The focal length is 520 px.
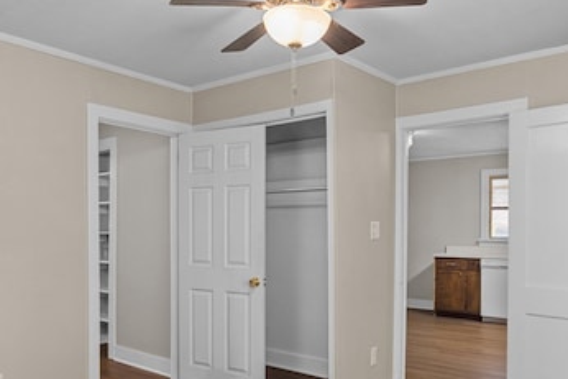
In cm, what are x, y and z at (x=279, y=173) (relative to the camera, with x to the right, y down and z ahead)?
(-5, -15, 503)

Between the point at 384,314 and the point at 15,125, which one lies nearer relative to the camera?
the point at 15,125

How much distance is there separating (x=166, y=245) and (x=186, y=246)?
419 millimetres

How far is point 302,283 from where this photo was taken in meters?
4.79

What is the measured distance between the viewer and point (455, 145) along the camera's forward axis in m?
7.76

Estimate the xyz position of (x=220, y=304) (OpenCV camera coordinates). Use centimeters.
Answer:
(-50, 90, 399)

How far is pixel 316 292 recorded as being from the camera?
4705 millimetres

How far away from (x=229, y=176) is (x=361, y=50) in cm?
130

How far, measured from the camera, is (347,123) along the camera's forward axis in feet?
12.2

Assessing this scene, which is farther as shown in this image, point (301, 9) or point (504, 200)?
point (504, 200)

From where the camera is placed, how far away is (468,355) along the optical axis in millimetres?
5419

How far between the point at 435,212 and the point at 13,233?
680 centimetres

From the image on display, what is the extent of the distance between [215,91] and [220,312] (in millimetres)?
1777

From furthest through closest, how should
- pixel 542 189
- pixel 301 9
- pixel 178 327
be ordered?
pixel 178 327, pixel 542 189, pixel 301 9

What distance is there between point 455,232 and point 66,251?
643 cm

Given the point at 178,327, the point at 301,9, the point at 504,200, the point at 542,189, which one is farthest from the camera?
the point at 504,200

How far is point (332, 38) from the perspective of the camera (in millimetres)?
2490

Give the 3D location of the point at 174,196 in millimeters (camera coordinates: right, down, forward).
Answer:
(-920, 60, 4305)

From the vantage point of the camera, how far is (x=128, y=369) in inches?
179

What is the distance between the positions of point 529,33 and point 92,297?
3.27 meters

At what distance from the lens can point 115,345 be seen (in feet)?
16.1

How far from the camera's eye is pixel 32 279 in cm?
316
